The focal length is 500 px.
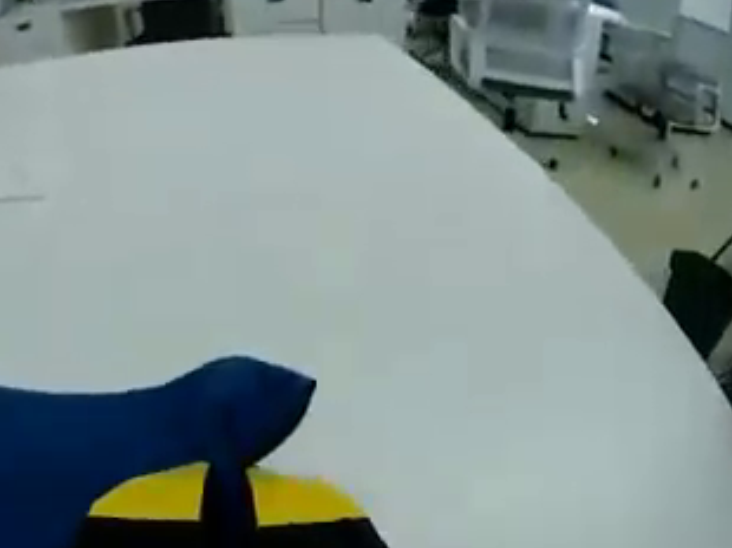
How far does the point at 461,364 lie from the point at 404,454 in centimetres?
6.1

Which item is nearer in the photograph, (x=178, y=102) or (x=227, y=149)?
(x=227, y=149)

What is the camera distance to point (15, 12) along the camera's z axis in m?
1.666

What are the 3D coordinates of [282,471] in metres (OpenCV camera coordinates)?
(-0.031, 0.081, 0.191)

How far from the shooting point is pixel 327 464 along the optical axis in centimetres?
19.7

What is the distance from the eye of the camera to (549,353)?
0.848 ft

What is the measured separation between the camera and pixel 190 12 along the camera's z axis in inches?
105.33

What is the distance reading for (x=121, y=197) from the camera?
0.354 m

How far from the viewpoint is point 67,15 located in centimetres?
177.0

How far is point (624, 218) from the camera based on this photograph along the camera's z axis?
81.33 inches

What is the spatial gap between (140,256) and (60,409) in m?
0.132

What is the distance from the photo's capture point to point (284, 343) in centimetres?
24.9

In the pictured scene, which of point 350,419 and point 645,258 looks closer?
point 350,419

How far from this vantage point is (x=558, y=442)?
213mm

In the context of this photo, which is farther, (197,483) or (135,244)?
(135,244)

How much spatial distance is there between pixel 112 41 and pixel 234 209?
2.727m

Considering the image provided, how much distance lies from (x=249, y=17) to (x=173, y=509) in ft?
7.340

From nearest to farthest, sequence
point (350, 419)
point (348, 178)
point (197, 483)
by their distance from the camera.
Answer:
1. point (197, 483)
2. point (350, 419)
3. point (348, 178)

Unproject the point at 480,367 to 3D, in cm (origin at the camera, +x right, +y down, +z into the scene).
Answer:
(6.0, 4.7, 24.8)

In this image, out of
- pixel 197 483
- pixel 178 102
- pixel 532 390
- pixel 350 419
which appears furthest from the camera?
pixel 178 102

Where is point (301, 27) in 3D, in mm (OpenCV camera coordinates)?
(-241, -1091, 2017)

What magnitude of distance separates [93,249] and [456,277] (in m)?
0.237

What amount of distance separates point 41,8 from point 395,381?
2.394 m
